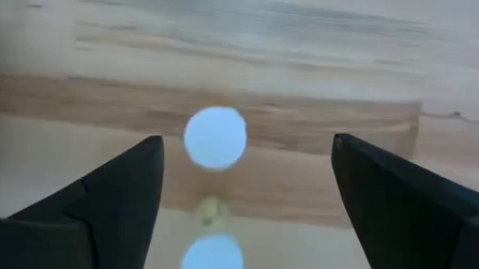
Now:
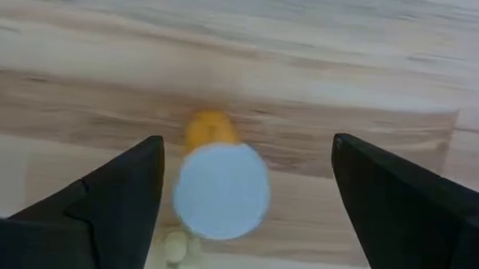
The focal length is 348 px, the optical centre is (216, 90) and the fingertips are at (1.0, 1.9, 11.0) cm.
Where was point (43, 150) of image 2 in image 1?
[112, 136]
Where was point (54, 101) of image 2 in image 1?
[121, 100]
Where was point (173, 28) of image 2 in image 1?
[206, 45]
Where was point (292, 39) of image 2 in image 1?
[291, 50]
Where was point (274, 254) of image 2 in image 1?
[284, 218]
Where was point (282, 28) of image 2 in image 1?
[284, 43]
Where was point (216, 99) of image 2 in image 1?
[238, 95]
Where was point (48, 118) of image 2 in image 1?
[117, 112]
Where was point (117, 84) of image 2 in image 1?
[167, 86]
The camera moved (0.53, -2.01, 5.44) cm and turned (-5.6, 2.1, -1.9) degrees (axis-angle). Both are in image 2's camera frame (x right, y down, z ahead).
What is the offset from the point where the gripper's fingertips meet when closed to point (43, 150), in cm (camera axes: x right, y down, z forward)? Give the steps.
Match in image 1: (112, 136)
Lens distortion: small
Without the rotation = (112, 136) rotated by (5.6, -2.1, 1.9) degrees = (98, 98)
Parallax in x = 98 - 43 = 55 px
Pixels from centre = 98 - 216 = -118 px
Depth = (focal length * move right - pixels from centre * move ahead) / parallax = (348 * 0.53 - (-118) * 5.44) / 55 = (184.44 - (-641.92)) / 55 = 826.36 / 55 = 15.0 cm
Right of the camera = (x - centre x) * depth / focal length = (43 - 216) * 15.0 / 348 = -7.5 cm
Down from the camera = (y - centre y) * depth / focal length = (150 - 90) * 15.0 / 348 = 2.6 cm
Offset = (right, down, depth) - fingertips = (-7.5, 2.6, 15.0) - (1.0, 1.9, 11.0) = (-8.5, 0.7, 4.0) cm
If I closed now, would that point be between the fingertips? no
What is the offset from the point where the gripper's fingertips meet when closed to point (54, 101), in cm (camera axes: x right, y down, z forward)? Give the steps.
Match in image 1: (121, 100)
Lens distortion: small
Without the rotation = (121, 100) rotated by (5.6, -2.1, 1.9) degrees = (107, 62)
Parallax in x = 107 - 54 = 53 px
Pixels from centre = 107 - 216 = -109 px
Depth = (focal length * move right - pixels from centre * move ahead) / parallax = (348 * 0.53 - (-109) * 5.44) / 53 = (184.44 - (-592.96)) / 53 = 777.4 / 53 = 14.7 cm
Right of the camera = (x - centre x) * depth / focal length = (54 - 216) * 14.7 / 348 = -6.8 cm
Down from the camera = (y - centre y) * depth / focal length = (101 - 90) * 14.7 / 348 = 0.5 cm
Offset = (right, down, depth) - fingertips = (-6.8, 0.5, 14.7) - (1.0, 1.9, 11.0) = (-7.8, -1.4, 3.7) cm
If I closed now, would that point be between the fingertips? no
